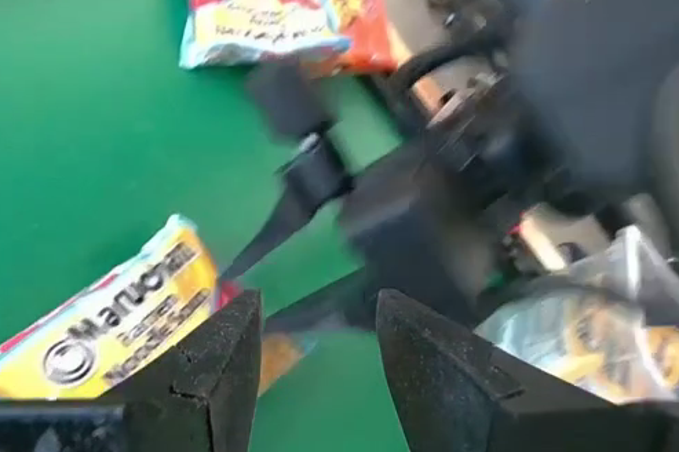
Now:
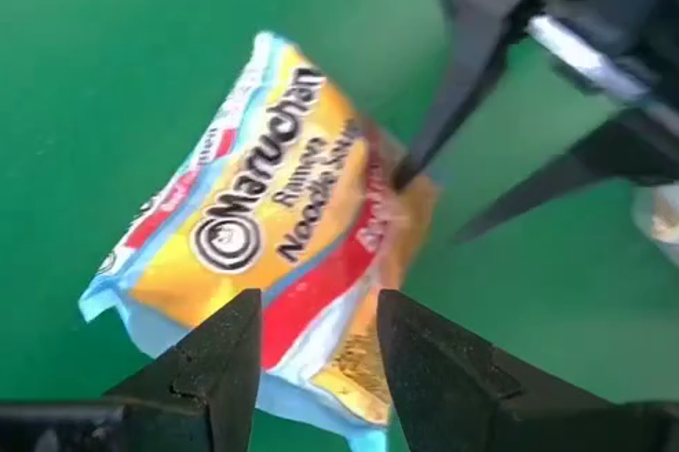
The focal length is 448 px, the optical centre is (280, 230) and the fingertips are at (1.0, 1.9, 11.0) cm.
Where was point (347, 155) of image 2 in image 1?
[190, 314]
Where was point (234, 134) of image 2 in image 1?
[116, 277]
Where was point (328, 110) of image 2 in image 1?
[191, 277]
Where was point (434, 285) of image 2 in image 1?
[269, 423]
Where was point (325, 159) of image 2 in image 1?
[173, 313]
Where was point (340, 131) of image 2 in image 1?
[193, 295]
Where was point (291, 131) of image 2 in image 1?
[155, 285]
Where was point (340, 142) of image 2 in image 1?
[190, 303]
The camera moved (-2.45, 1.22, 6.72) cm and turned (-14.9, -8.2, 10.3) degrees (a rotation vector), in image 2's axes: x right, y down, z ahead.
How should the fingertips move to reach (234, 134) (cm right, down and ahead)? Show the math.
In image 1: (116, 277)
Lens distortion: small
Without the rotation = (116, 277) rotated by (14.9, 8.2, -10.3) degrees = (186, 183)
Parallax in y = 183 - 134 = 49 px
Pixels from centre = 183 - 230 = -47 px
Depth = (focal length · move down - pixels from centre · move ahead) / parallax = (448 · 1.22 - (-47) · 6.72) / 49 = (546.56 - (-315.84)) / 49 = 862.4 / 49 = 17.6 cm
Right of the camera = (x - centre x) · depth / focal length = (234 - 280) · 17.6 / 448 = -1.8 cm
Down from the camera = (y - centre y) · depth / focal length = (134 - 230) · 17.6 / 448 = -3.8 cm
Offset = (right, down, depth) - fingertips = (-1.8, -3.8, 17.6) - (1.0, 1.9, 11.0) = (-2.8, -5.7, 6.6) cm
Between the fingers? no
